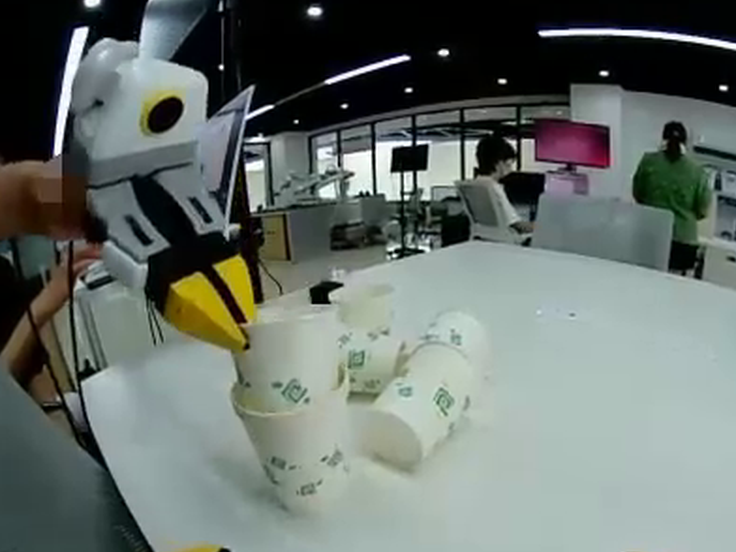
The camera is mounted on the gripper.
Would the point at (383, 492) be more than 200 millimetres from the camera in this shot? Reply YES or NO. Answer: YES.
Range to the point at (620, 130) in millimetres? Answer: 3881
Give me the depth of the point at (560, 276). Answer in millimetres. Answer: 818
